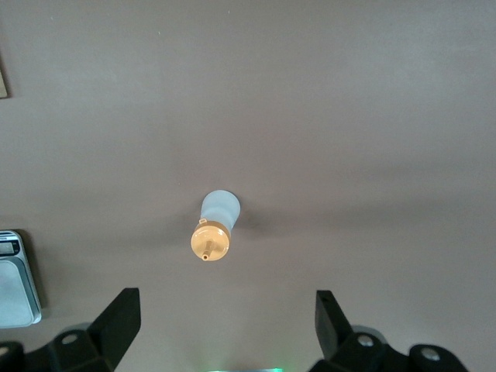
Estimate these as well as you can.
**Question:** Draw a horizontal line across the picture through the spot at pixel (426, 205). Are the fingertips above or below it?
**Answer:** In the picture, the fingertips are below the spot at pixel (426, 205).

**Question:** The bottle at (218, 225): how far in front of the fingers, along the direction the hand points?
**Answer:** The approach depth from the fingertips to the bottle at (218, 225) is about 25.1 centimetres.

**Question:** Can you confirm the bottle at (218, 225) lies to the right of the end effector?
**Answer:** nope

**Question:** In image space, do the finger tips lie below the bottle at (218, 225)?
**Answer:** Yep.

